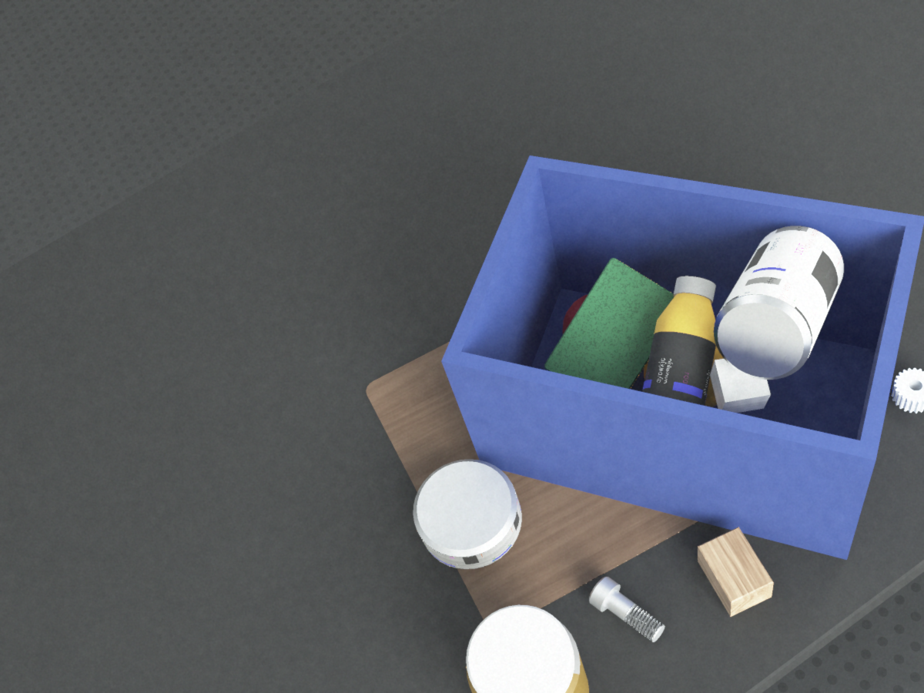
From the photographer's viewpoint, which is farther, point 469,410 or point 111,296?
point 111,296

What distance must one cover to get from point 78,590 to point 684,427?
541 millimetres

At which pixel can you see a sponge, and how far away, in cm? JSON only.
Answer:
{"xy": [611, 329], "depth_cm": 86.5}

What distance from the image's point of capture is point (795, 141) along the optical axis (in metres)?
1.056

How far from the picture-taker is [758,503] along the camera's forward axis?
0.802 m

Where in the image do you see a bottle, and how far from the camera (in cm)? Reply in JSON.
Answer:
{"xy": [684, 343], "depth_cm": 80.7}

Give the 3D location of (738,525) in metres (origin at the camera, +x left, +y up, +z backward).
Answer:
(-0.215, -0.139, -0.847)

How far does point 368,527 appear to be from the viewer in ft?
3.019

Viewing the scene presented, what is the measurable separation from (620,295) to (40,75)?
7.148 ft

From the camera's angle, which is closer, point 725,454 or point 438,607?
point 725,454

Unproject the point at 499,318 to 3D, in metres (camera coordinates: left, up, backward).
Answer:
(-0.029, 0.022, -0.857)

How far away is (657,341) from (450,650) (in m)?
0.288

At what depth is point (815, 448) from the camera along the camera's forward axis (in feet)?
2.309

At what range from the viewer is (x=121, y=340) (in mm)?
1079

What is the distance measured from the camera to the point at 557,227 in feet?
3.052

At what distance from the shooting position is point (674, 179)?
2.753 feet

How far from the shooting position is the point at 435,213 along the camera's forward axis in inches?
42.97

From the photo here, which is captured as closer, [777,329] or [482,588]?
[777,329]

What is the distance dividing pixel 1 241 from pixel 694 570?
193.5 centimetres
